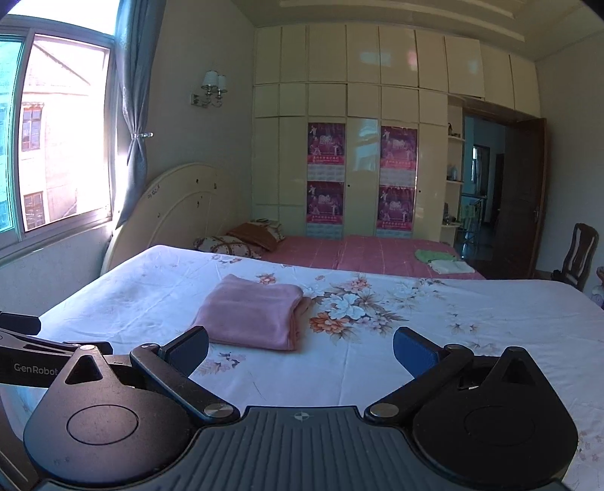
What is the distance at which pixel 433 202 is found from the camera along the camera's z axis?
275.7 cm

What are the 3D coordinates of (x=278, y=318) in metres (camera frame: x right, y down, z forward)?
(-0.055, 0.129, 0.624)

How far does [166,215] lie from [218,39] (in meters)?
1.612

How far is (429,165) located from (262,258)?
1985 mm

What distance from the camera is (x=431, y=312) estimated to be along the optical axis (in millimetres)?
699

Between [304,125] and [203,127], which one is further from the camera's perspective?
[304,125]

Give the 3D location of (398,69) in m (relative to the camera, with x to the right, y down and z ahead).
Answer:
(1.000, -1.989, 2.316)

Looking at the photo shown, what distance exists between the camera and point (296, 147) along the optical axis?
9.155ft

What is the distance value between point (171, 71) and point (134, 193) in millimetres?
886

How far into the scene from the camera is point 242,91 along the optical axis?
240.1 cm

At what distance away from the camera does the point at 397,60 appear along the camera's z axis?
2.278 meters

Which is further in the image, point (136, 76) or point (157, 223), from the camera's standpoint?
point (157, 223)

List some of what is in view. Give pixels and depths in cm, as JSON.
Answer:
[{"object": "floral sheet", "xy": [471, 313], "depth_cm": 67.8}]

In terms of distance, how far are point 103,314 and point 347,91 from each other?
285.0 cm

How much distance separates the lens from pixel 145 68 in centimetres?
101.4

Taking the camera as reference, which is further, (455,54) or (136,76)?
(455,54)

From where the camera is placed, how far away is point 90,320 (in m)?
0.556

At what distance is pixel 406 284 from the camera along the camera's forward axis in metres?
0.868
